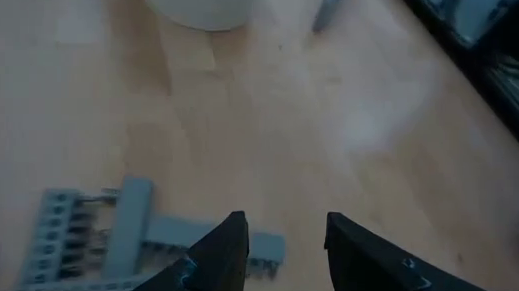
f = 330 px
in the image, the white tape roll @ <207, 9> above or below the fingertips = above
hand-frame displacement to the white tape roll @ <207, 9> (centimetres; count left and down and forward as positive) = 5.5, -8.7, 23.0
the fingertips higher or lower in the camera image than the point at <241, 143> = lower
